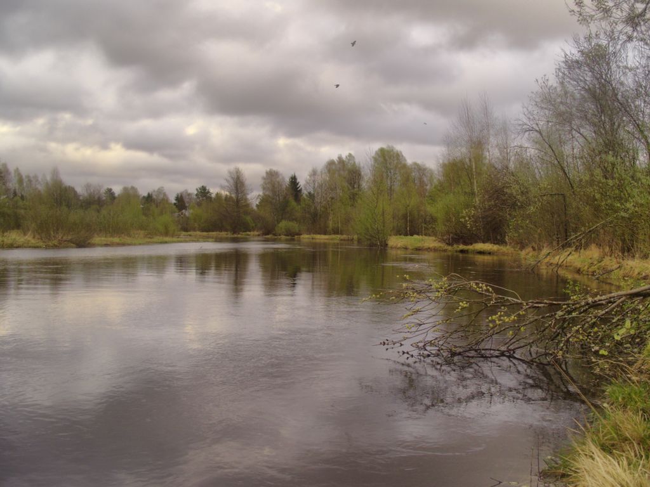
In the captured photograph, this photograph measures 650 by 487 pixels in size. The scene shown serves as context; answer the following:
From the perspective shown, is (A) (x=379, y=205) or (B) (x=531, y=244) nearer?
(B) (x=531, y=244)

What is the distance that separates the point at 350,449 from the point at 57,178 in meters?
76.6

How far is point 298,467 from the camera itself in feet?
14.3

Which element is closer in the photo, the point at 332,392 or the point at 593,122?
the point at 332,392

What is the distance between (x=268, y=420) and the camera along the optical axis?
528 centimetres

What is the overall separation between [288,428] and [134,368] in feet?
9.80

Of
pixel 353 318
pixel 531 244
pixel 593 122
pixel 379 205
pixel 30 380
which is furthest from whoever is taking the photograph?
pixel 379 205

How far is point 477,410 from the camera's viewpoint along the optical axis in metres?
5.64

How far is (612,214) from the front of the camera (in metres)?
14.5

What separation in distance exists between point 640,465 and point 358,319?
7554mm

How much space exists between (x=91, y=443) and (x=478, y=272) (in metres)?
18.1

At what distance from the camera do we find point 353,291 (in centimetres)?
1538

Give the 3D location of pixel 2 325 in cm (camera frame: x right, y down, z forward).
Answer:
(-629, 161, 943)

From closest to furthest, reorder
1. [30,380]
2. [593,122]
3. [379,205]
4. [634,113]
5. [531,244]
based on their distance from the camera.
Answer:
[30,380] < [634,113] < [593,122] < [531,244] < [379,205]

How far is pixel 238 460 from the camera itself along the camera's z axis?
4.43 metres

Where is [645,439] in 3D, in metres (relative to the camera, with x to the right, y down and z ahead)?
(2.67, 1.64, 4.03)

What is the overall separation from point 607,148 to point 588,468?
704 inches

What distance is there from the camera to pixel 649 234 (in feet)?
45.2

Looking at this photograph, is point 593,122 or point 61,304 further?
point 593,122

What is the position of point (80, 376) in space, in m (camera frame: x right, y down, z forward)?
(-3.31, 1.81, 6.53)

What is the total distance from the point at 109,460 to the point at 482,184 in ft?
114

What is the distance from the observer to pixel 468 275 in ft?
63.9

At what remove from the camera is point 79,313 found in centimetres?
1073
